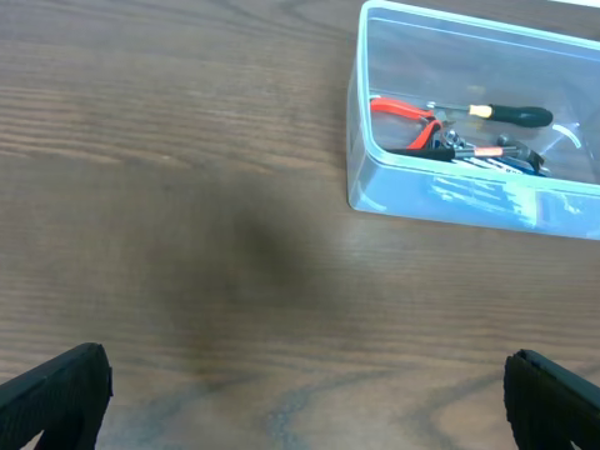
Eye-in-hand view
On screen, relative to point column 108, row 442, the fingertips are higher.
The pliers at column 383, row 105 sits 38.0 centimeters from the gripper's fingertips.
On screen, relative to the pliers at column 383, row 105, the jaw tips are lower.
